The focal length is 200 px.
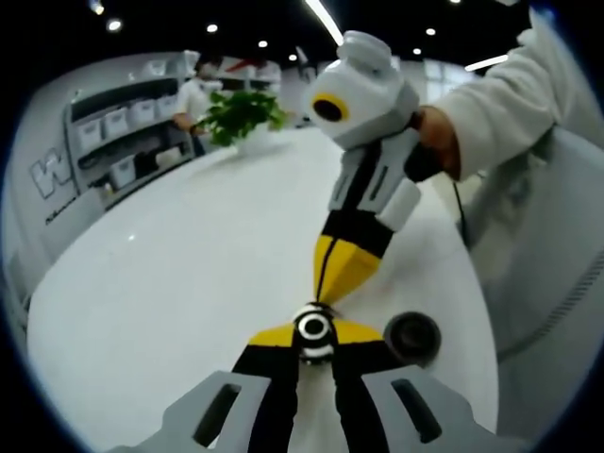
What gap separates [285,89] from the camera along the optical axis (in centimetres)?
424.6

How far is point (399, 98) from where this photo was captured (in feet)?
0.320

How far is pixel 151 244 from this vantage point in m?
0.272

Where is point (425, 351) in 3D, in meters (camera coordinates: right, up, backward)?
(0.072, -0.074, -0.092)

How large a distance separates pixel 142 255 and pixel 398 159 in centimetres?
37.3

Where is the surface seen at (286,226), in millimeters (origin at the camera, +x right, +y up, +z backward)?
(-30, 8, -268)

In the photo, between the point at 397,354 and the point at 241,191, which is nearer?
the point at 397,354

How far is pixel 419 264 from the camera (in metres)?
0.180

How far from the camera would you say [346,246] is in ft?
0.410

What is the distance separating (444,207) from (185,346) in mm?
377

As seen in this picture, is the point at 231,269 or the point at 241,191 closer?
the point at 231,269

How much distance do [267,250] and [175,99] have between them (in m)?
2.428

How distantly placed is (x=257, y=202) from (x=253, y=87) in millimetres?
3872

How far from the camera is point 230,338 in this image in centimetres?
13.6

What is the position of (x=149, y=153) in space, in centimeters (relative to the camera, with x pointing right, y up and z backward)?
(-171.1, 84.5, -152.9)

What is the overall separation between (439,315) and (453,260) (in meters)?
0.078

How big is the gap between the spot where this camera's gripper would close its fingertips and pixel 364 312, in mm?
52

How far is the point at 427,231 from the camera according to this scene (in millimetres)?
222

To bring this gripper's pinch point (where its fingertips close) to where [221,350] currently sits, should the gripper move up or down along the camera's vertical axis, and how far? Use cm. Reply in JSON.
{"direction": "down", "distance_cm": 3.5}

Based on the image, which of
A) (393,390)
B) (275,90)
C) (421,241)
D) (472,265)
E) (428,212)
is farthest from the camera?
(275,90)

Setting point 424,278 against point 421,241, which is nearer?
point 424,278

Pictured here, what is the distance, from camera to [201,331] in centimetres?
14.1

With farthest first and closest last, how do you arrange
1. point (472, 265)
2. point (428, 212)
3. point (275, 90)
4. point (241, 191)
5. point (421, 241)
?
1. point (275, 90)
2. point (241, 191)
3. point (428, 212)
4. point (421, 241)
5. point (472, 265)

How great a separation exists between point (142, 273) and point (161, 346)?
0.143m

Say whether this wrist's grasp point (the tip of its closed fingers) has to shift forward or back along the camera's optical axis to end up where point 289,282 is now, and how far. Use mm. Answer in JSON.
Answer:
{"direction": "forward", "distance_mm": 69}

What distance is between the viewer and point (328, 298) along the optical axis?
135 millimetres

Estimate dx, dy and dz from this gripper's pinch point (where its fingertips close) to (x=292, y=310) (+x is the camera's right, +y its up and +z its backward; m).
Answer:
(-0.017, -0.006, -0.042)
